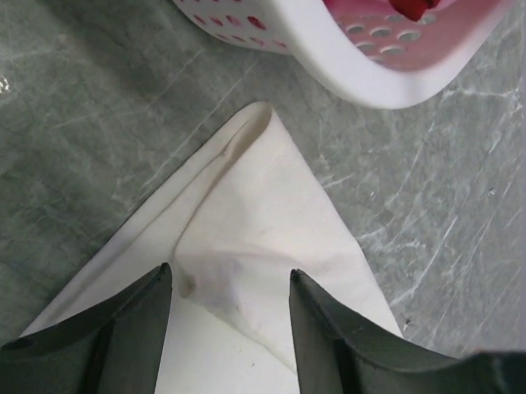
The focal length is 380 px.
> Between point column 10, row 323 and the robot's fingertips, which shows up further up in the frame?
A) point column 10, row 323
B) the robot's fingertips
B)
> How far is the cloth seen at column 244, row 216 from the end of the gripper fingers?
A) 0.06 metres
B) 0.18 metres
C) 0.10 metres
A)
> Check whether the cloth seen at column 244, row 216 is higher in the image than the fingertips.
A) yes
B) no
A)
